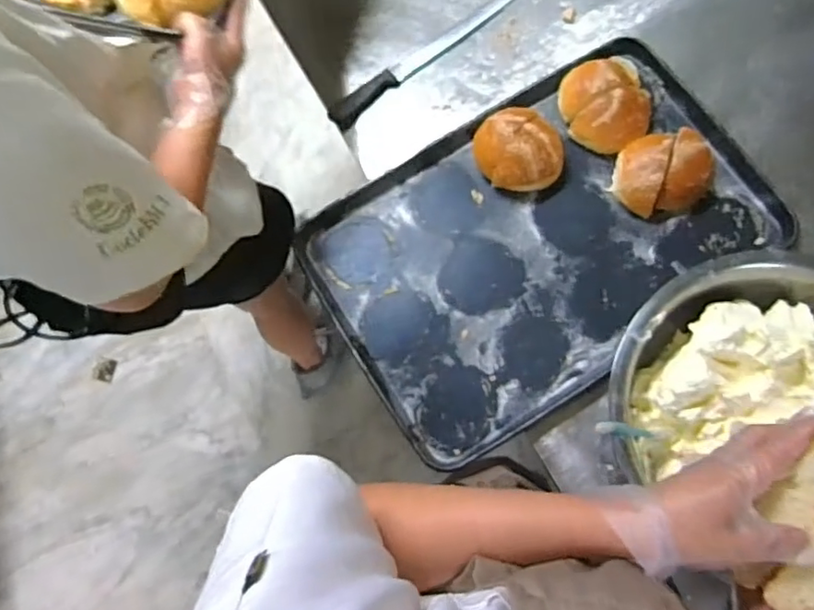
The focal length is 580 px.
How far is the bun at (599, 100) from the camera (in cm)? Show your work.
Opposite edges: (609, 57), (609, 155)
True size ≈ 14.0 cm
Apparent size = 155 - 57 = 98 px
Depth = focal length · true size / apparent size = 580 · 14.0 / 98 = 82.9 cm
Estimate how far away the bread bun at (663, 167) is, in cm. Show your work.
Opposite edges: (612, 174), (714, 174)
True size ≈ 14.1 cm
Apparent size = 714 - 612 = 102 px
Depth = focal length · true size / apparent size = 580 · 14.1 / 102 = 80.2 cm
